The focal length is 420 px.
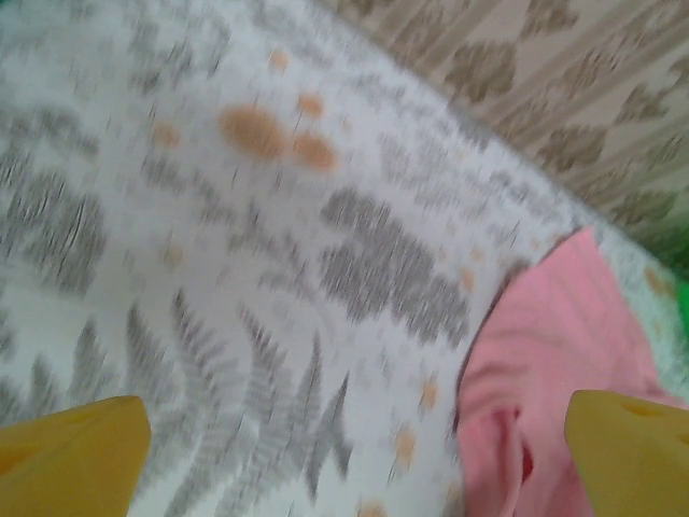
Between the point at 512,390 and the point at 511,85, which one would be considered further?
the point at 511,85

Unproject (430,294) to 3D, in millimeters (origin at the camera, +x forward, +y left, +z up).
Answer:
(282, -55, -24)

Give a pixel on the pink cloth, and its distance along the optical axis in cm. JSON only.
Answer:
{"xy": [549, 354], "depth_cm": 33.0}

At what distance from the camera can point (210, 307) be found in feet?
0.651

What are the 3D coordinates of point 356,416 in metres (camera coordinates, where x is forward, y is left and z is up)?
(0.219, -0.005, -0.082)

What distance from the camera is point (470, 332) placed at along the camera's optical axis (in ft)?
0.952

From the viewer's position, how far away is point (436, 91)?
38.8 centimetres

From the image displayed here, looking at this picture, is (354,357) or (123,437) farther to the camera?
(354,357)

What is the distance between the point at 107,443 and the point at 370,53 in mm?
345

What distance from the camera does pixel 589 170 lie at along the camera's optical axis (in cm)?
47.4

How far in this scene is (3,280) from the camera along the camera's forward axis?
0.158 metres

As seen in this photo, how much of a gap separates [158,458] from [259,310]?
0.077 m

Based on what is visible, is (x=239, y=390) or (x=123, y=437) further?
(x=239, y=390)

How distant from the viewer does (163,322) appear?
7.25 inches

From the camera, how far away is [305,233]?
24.4cm

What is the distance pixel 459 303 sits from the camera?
295mm

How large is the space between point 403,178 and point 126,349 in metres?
0.215

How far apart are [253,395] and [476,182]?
0.265 metres
